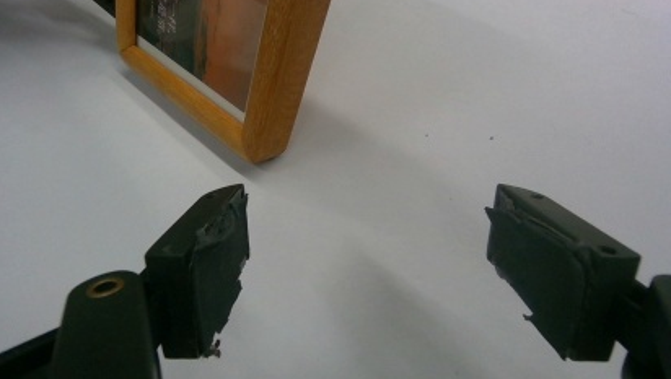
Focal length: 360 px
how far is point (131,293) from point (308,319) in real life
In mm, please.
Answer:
79
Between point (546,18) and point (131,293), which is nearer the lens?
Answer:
point (131,293)
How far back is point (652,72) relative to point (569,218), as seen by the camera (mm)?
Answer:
146
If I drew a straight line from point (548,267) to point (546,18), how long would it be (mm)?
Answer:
254
